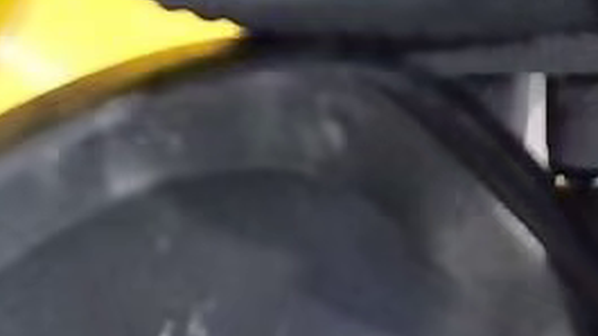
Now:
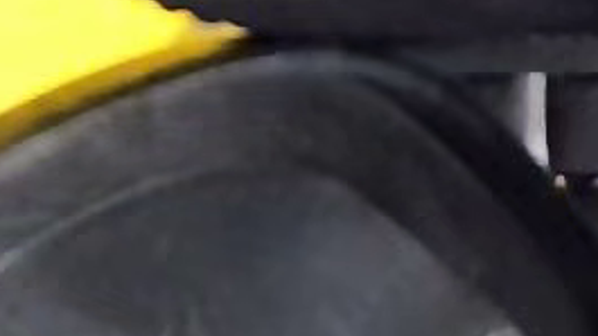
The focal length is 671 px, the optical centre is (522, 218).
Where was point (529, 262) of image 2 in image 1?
moved
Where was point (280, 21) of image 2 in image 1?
on the gripper
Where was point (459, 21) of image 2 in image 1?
on the gripper
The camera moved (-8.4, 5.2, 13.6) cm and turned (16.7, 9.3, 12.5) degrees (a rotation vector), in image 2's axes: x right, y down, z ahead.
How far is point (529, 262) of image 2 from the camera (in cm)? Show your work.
In image 1: it moved, so can't triangulate
Depth ~ 8.3 cm
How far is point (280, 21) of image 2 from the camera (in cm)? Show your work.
In image 1: it moves with the camera, so can't triangulate
Depth ~ 6.4 cm
